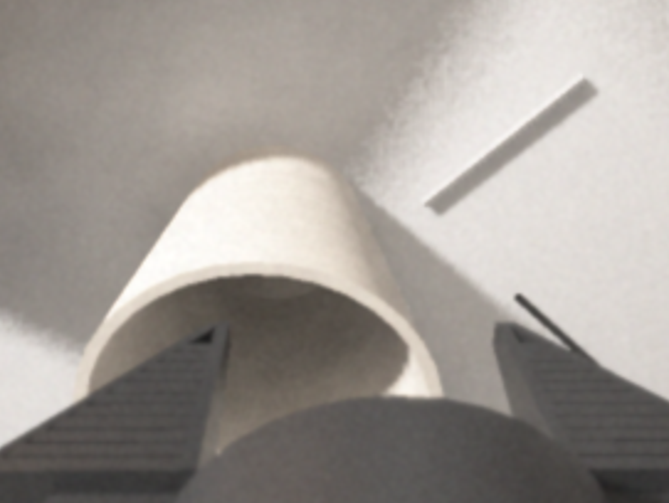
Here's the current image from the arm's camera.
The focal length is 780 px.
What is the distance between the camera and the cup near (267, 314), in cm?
approximately 26.9 cm
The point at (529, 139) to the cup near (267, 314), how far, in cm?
approximately 10.5 cm
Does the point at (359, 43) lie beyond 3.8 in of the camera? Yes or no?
yes
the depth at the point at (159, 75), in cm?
approximately 23.9 cm
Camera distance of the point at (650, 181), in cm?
approximately 26.3 cm
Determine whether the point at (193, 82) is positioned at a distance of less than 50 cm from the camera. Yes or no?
yes
